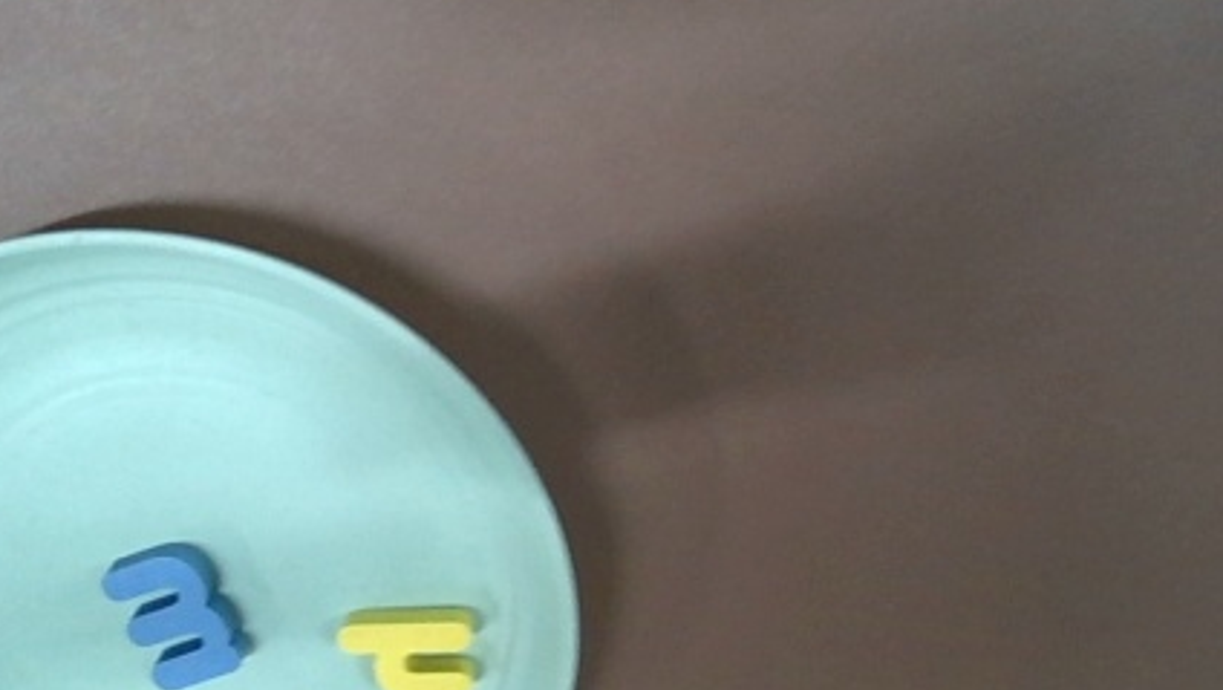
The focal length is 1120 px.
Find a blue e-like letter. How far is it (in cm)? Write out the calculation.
Position in the image: (183, 622)
Edge pixels: (147, 552), (210, 679)
Apparent span = √((210 - 147)² + (679 - 552)²) = 142 px
Real span ≈ 3.7 cm
Depth = focal length × real span / apparent span = 1120 × 3.7 / 142 = 29.2 cm
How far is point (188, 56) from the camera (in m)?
0.247
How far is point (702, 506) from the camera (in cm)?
29.0
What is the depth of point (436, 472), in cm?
27.4
